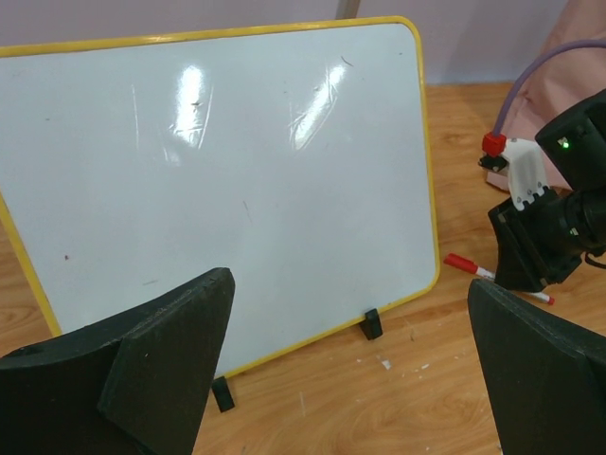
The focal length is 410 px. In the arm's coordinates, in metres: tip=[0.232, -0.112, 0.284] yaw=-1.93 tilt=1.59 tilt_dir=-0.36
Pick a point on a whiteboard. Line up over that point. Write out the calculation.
Whiteboard: pixel (186, 154)
Going straight down, the gripper lands: below the image
Error right in the image ≈ -0.115 m
Error up in the image ≈ 0.158 m
Image right, in the arm's axes = (cos(yaw), sin(yaw)) = (cos(-1.93), sin(-1.93)) = (-0.352, -0.936)
Image up, in the arm's axes = (-sin(yaw), cos(yaw)) = (0.936, -0.352)
Move = error right · image right + error up · image up = -0.115 · (-0.352, -0.936) + 0.158 · (0.936, -0.352) = (0.188, 0.052) m
New position = tip + move = (0.232, -0.112) + (0.188, 0.052) = (0.420, -0.060) m
Length of the move = √(0.188² + 0.052²) = 0.195 m
Lined up already (within 0.02 m)? 0.195 ≥ 0.02, so no
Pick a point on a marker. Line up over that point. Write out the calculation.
Marker: pixel (454, 260)
Going straight down, the gripper lands: below the image
Error right in the image ≈ 0.165 m
Error up in the image ≈ 0.229 m
Image right, in the arm's axes = (cos(yaw), sin(yaw)) = (cos(-1.93), sin(-1.93)) = (-0.352, -0.936)
Image up, in the arm's axes = (-sin(yaw), cos(yaw)) = (0.936, -0.352)
Move = error right · image right + error up · image up = 0.165 · (-0.352, -0.936) + 0.229 · (0.936, -0.352) = (0.156, -0.235) m
New position = tip + move = (0.232, -0.112) + (0.156, -0.235) = (0.388, -0.347) m
Length of the move = √(0.156² + (-0.235)²) = 0.282 m
Lined up already (within 0.02 m)? 0.282 ≥ 0.02, so no
